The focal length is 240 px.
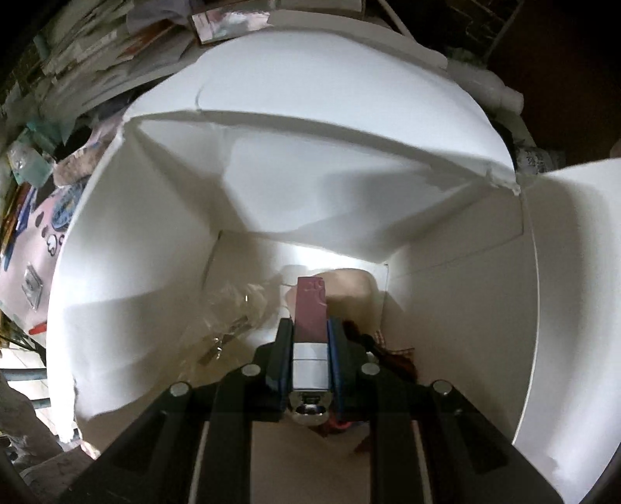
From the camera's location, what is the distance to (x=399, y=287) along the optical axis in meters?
0.15

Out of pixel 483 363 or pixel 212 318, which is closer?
pixel 483 363

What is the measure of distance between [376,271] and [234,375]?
0.14 metres

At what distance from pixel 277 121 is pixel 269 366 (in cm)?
8.3

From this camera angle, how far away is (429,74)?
0.07 meters

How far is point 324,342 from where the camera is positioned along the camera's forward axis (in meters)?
0.11

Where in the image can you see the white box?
[147,279]

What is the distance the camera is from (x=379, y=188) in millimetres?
82

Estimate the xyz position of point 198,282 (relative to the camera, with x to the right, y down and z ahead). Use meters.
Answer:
(-0.086, 0.016, 0.168)

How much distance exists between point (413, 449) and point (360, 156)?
0.08m

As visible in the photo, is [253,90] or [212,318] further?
[212,318]

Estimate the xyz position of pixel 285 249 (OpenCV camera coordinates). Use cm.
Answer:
(-2.0, -1.0, 19.2)

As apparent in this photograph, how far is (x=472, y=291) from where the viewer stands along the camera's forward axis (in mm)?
78

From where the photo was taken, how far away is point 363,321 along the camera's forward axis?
177mm

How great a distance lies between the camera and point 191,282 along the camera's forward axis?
15.8cm

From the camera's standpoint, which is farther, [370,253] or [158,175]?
[370,253]

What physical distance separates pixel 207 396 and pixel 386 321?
138 mm

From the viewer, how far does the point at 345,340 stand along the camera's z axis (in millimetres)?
101
